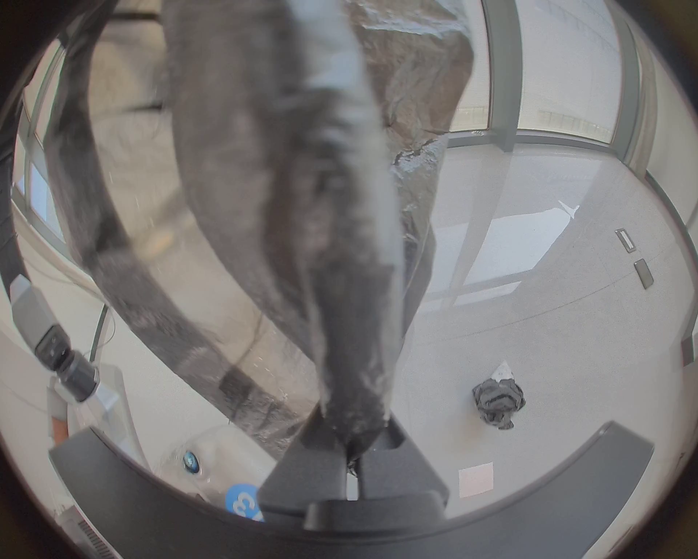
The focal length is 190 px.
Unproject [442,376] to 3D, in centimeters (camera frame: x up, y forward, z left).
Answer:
(-22.4, 37.8, -21.9)

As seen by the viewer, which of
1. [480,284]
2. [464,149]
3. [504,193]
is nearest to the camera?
[480,284]

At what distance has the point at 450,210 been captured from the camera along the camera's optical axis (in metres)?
0.603

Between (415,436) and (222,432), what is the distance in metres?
0.592

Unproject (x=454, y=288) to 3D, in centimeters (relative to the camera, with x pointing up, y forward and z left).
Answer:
(-2.5, 47.0, -29.0)

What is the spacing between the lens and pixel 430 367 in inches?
15.68

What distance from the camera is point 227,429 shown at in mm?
438

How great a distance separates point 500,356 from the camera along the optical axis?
1.155 feet

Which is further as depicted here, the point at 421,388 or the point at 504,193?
the point at 504,193

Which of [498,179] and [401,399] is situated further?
[498,179]

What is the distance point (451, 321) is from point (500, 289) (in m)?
0.173

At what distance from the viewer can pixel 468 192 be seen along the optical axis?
61.9 centimetres

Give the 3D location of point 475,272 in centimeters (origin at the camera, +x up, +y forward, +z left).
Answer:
(2.0, 47.1, -36.1)

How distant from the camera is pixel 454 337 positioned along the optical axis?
16.19 inches

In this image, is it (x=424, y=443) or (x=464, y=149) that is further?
(x=464, y=149)

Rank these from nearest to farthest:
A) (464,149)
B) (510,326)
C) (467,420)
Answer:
(467,420), (510,326), (464,149)

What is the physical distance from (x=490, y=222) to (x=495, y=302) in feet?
0.959

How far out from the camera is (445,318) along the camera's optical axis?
0.442 meters

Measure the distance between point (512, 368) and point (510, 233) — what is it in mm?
418

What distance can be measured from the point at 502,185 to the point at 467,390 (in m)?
0.775

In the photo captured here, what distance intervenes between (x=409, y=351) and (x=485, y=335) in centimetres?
19.4

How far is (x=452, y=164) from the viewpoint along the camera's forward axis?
0.730m

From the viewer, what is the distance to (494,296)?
16.64 inches
